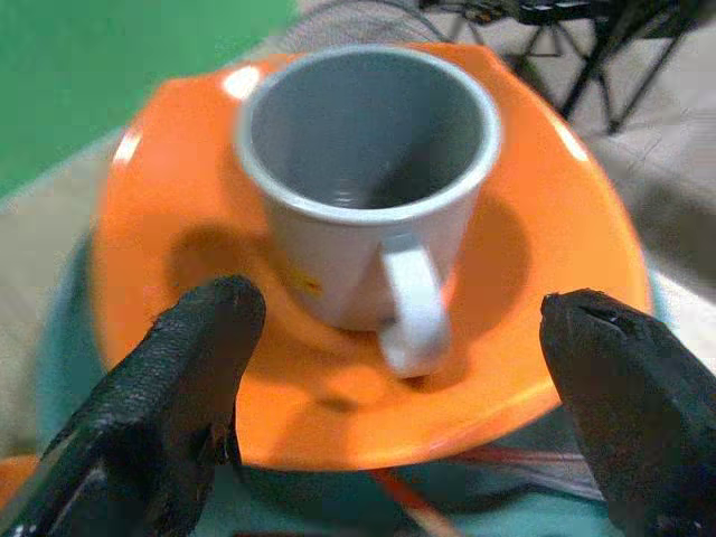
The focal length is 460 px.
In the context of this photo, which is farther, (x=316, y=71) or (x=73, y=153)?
(x=73, y=153)

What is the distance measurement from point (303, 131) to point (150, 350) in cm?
13.0

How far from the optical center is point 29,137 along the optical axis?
0.244 m

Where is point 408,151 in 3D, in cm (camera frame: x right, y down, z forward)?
(1.9, -4.9, 18.8)

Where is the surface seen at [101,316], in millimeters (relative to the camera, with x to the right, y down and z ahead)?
(-90, 16, 156)

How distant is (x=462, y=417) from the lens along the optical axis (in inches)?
5.48

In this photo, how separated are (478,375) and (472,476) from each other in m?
0.037

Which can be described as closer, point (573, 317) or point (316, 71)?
point (573, 317)

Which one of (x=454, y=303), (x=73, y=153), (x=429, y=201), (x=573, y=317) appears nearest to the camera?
(x=573, y=317)

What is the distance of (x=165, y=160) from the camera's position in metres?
0.196

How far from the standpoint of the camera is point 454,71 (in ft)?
0.530

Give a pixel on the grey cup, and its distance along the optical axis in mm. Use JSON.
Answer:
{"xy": [370, 191], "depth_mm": 202}

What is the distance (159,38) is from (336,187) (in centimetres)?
16.5

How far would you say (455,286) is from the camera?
195 millimetres

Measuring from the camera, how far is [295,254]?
0.518 feet

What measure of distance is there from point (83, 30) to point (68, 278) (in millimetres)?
138

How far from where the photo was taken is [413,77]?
16.9 cm

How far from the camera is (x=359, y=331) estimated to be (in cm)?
18.8
